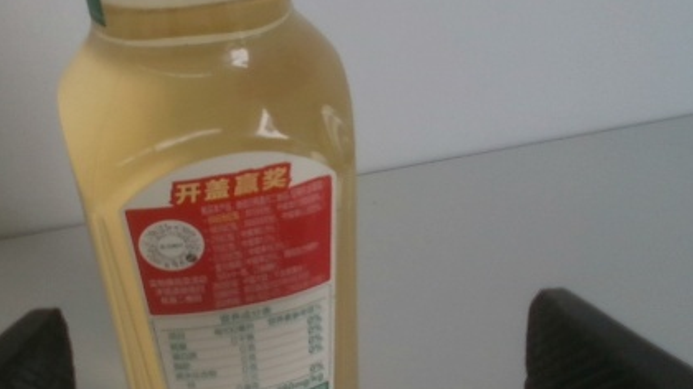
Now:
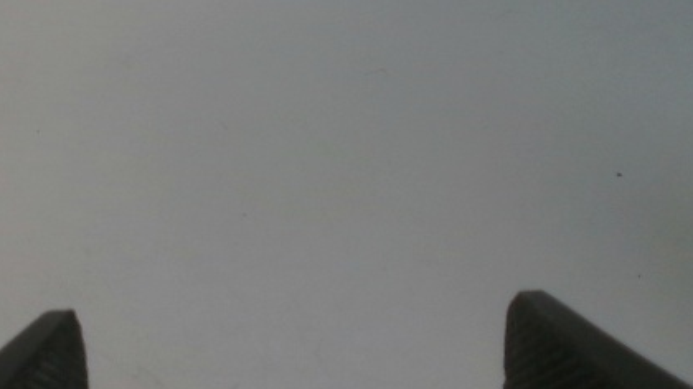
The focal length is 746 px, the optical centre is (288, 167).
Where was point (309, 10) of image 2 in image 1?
out of view
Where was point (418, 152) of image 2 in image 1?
out of view
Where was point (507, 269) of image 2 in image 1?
out of view
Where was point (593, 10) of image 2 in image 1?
out of view
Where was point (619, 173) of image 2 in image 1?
out of view
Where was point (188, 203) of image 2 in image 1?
out of view
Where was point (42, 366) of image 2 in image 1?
on the gripper
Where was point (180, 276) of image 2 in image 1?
out of view
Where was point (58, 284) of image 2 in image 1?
out of view
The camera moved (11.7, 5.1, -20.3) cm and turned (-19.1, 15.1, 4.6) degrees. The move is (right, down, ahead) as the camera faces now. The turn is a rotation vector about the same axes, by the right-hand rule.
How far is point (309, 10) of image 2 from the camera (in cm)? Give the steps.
Same point in image 1: out of view, so can't triangulate
Depth by eye ≈ 51.0 cm
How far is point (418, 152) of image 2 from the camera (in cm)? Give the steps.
Same point in image 1: out of view, so can't triangulate
Depth by eye ≈ 44.2 cm
